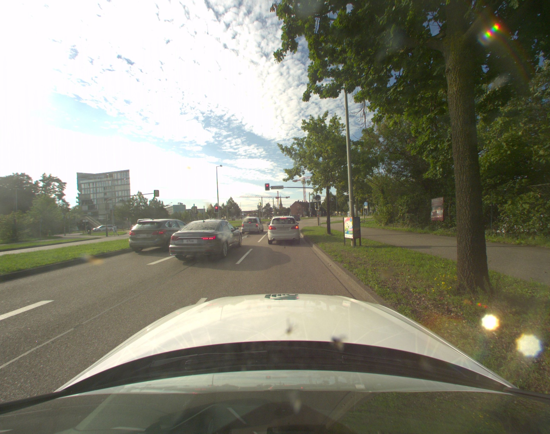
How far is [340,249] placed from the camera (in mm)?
7765

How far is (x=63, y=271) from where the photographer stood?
254 inches

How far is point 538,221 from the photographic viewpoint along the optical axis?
252 inches

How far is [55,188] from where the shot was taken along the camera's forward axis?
53.3 meters

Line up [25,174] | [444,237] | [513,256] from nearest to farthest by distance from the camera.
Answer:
[513,256] < [444,237] < [25,174]

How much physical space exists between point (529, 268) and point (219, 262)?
7.75 metres

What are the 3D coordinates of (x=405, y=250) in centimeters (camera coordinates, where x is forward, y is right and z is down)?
(669, 411, 112)

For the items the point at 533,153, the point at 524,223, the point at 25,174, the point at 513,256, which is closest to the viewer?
the point at 513,256

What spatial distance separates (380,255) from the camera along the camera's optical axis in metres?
6.44

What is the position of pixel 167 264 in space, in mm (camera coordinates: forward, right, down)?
(6920, -3737, 1621)

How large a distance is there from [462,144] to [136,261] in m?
9.72

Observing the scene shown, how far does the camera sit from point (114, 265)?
7120 millimetres

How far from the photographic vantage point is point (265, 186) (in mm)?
28280

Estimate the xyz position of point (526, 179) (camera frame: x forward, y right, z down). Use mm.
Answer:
(7531, 9084, -1298)

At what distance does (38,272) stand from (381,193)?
18.4 meters

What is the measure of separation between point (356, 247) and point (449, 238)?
14.0 feet

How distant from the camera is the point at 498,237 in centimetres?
750

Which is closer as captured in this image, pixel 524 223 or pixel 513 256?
pixel 513 256

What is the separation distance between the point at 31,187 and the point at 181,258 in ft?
241

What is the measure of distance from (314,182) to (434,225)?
6.75 m

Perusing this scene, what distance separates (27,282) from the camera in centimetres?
536

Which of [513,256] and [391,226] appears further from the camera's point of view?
[391,226]

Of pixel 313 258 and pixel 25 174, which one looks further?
pixel 25 174
